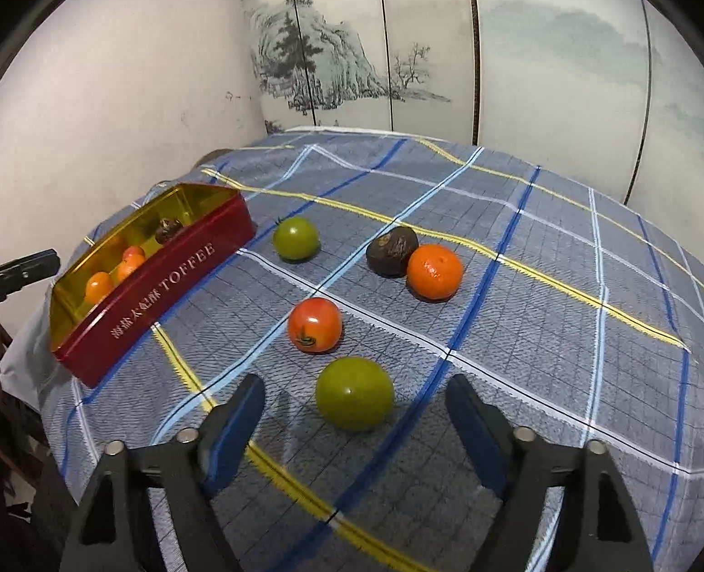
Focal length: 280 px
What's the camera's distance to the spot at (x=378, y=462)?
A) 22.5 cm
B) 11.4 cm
B)
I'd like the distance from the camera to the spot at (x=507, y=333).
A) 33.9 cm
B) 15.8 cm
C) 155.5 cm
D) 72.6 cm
B)
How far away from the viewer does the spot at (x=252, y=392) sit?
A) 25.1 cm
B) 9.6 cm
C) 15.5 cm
B)
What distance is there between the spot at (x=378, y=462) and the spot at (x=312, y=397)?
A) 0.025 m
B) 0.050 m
B)
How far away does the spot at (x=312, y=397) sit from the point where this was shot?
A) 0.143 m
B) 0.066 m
A)
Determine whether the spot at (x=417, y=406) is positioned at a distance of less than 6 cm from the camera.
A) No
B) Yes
A)
